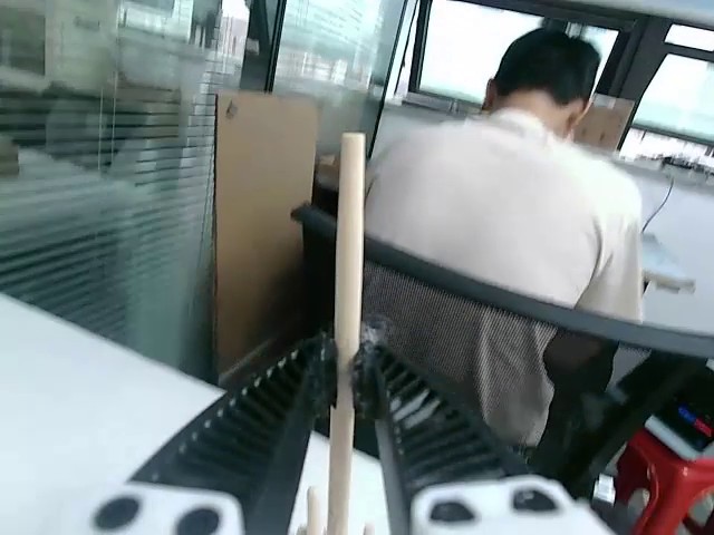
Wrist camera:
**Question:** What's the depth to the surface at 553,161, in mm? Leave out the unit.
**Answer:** 721

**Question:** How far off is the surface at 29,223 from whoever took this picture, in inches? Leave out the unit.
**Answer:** 33.8

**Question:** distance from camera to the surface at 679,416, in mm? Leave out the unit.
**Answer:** 1211

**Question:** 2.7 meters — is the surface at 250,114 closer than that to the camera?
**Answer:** yes

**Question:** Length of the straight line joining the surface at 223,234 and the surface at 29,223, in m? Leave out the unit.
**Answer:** 0.405

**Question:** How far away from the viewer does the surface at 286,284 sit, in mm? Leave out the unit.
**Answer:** 1518

